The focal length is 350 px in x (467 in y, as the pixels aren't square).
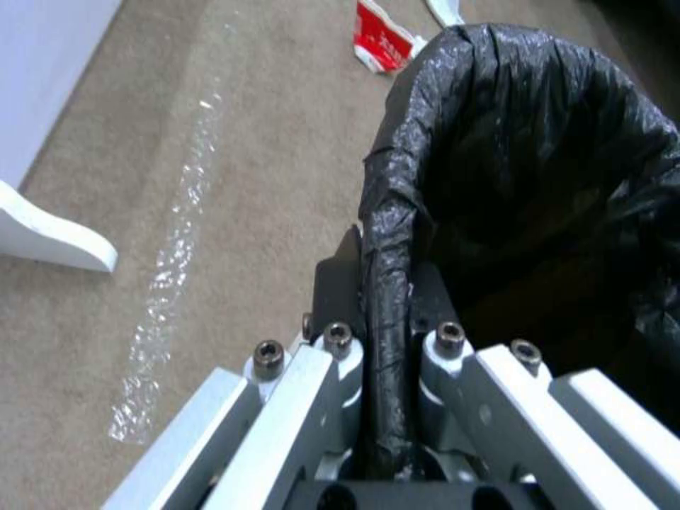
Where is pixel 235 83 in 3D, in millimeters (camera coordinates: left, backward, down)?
(212, -692, -255)

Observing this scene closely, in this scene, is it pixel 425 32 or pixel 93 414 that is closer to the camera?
pixel 93 414

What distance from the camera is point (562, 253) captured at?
203mm

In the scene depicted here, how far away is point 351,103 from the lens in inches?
30.53

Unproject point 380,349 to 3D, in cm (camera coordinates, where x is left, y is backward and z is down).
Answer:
(-1.0, -9.2, 1.9)

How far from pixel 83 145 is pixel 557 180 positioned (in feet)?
2.079

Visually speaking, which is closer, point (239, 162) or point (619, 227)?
point (619, 227)

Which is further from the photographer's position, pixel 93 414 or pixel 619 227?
pixel 93 414

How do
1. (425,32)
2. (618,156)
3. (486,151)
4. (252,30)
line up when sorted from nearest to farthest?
(486,151) → (618,156) → (252,30) → (425,32)

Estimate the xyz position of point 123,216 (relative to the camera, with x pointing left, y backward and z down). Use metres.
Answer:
(0.323, -0.509, -0.041)

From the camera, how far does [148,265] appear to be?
491 mm

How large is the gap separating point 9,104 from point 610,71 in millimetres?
606

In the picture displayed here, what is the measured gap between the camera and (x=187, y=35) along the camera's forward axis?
27.81 inches

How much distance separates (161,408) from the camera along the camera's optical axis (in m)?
0.424

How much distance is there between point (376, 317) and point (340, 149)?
24.91 inches

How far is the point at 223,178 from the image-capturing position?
0.589 metres

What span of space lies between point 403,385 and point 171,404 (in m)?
0.426

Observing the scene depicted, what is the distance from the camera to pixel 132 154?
1.826 ft

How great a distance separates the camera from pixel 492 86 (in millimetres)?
138

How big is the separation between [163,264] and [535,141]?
1.598 ft

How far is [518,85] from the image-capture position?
0.143 m

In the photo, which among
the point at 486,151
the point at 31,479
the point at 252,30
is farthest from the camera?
the point at 252,30

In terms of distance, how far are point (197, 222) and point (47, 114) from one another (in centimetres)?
23.6
